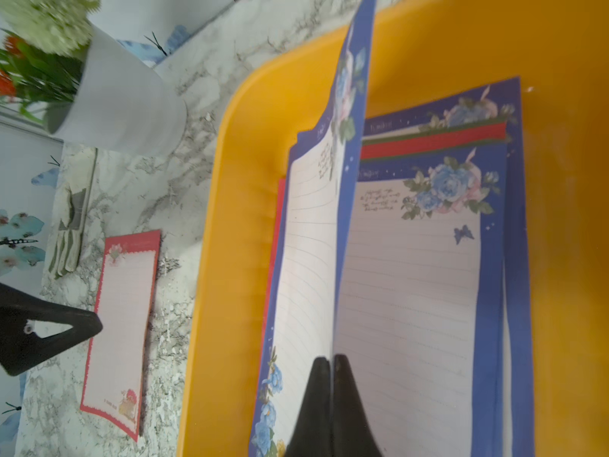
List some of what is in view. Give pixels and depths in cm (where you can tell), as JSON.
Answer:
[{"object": "red-bordered sheet", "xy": [122, 317], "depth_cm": 38.9}, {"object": "top blue-bordered sheet", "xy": [308, 245]}]

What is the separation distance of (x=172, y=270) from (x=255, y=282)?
170mm

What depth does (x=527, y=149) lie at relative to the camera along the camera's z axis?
140 mm

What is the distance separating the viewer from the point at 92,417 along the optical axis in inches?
16.04

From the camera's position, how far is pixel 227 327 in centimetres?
20.8

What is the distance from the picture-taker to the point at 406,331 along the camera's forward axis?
0.541 ft

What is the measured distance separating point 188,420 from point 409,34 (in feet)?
0.886

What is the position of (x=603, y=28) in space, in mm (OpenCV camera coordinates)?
(135, -84, 104)

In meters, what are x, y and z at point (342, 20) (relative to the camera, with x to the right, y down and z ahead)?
(0.038, -0.187, 0.244)

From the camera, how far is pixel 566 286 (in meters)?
0.124

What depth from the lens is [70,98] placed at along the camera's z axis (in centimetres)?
28.7

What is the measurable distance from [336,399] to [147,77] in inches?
15.12

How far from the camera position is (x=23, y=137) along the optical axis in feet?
2.236

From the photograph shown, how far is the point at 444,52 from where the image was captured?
0.467 feet

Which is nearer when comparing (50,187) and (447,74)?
(447,74)

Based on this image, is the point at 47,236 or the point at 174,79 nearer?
the point at 174,79

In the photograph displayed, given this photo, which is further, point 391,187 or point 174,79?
point 174,79

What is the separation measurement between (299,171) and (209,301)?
113 mm
